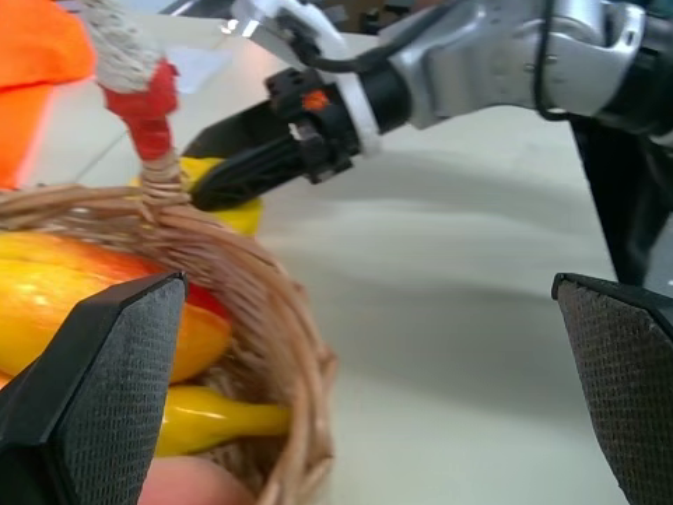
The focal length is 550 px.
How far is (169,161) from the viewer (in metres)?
0.206

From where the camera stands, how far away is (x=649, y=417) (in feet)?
0.245

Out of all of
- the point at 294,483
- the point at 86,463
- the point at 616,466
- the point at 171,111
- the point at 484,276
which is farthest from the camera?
the point at 484,276

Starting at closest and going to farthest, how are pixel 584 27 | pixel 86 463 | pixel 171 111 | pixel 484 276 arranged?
pixel 86 463, pixel 171 111, pixel 584 27, pixel 484 276

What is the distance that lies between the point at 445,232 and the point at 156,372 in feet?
1.008

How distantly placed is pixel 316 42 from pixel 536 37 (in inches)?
4.23

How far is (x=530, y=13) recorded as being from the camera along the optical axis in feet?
0.892

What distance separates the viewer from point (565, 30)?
0.268m

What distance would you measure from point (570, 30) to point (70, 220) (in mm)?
245

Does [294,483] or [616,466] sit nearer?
[616,466]

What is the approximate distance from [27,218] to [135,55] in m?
0.095

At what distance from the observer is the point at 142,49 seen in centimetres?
17.0

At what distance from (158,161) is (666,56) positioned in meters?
0.245

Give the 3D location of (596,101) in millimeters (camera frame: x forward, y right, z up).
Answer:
(288, 134, 78)

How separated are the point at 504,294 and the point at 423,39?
0.500ft

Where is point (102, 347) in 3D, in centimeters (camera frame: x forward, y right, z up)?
(6.9, -2.9, -1.2)

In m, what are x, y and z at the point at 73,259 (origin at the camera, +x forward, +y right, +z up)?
(0.204, -0.098, -0.003)

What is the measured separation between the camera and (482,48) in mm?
283

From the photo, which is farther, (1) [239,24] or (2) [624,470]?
(1) [239,24]

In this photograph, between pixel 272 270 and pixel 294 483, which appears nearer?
pixel 294 483

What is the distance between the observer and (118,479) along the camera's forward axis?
0.236 feet

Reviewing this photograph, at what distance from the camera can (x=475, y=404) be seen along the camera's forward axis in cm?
26.7

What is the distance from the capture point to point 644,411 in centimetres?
7.6
